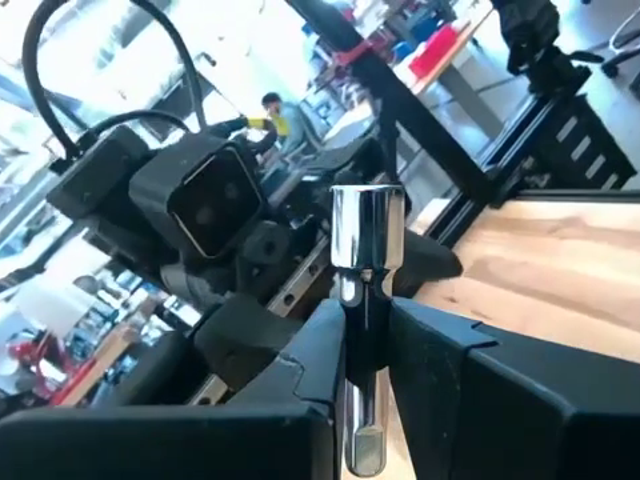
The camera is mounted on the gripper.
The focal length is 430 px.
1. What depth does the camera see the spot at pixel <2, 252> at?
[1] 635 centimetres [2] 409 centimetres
2
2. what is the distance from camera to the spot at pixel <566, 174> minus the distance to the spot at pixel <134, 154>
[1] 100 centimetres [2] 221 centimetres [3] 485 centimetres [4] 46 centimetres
4
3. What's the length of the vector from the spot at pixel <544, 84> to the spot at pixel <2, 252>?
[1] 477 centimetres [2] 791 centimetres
1
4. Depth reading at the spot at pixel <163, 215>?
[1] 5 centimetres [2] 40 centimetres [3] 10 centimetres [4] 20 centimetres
4
